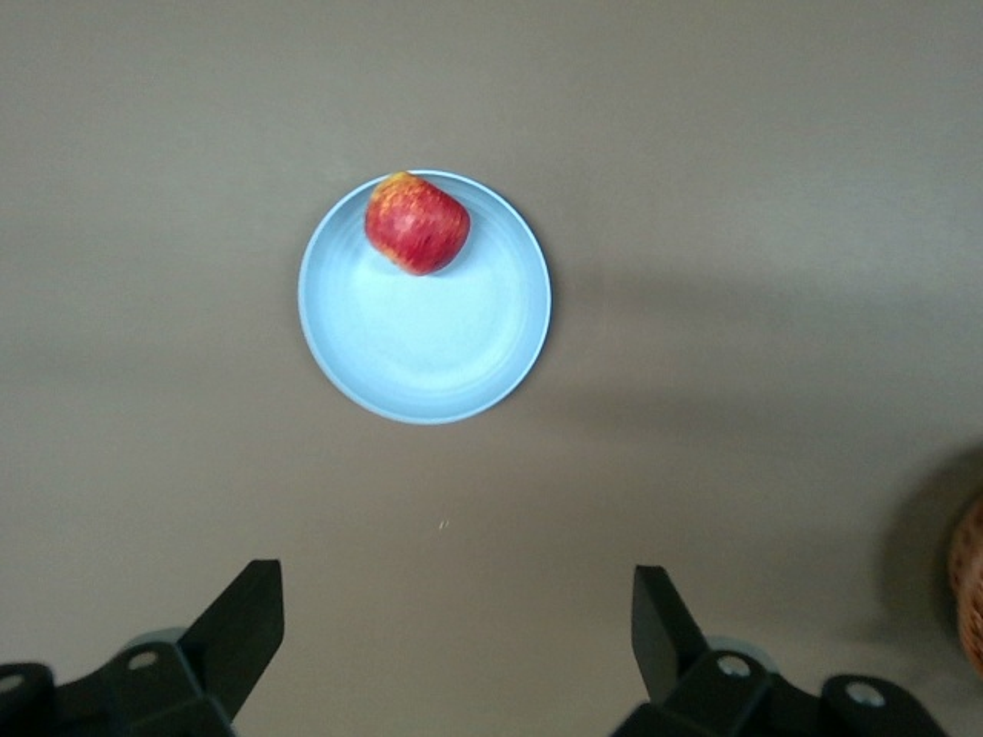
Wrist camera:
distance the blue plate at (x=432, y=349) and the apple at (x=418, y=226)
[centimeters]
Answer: 11.4 centimeters.
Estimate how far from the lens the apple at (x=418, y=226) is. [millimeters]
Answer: 410 millimeters.
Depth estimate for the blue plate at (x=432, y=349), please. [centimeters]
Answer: 49.1 centimeters.
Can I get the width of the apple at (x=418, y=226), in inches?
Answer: 2.8 inches.
